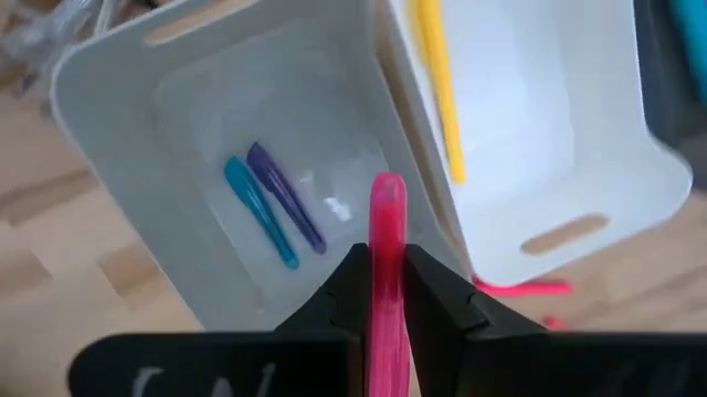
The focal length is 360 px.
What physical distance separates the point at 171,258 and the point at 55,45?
0.14 meters

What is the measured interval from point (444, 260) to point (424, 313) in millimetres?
151

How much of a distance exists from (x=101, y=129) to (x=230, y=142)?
0.08 metres

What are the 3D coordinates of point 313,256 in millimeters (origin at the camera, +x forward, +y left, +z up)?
(263, 32, -40)

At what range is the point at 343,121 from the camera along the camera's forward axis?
0.781ft

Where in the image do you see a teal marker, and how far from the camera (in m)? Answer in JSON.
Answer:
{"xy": [262, 212], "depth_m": 0.243}

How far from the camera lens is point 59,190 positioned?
0.22m

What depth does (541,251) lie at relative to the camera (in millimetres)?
217

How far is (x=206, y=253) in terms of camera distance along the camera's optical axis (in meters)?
0.23

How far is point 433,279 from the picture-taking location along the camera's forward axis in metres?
0.08

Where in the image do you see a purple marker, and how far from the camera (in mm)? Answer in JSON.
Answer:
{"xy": [286, 197], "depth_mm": 244}

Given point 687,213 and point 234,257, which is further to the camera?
point 687,213

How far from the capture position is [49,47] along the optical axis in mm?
197

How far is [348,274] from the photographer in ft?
0.27

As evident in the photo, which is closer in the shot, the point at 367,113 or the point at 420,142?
the point at 420,142

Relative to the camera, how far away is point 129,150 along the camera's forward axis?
0.18m

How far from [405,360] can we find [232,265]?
0.17m

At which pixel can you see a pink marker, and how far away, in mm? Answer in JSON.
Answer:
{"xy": [386, 265], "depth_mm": 99}

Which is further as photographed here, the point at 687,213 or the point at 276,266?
the point at 687,213

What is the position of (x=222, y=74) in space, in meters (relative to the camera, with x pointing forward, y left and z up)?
(0.219, 0.082, 0.079)
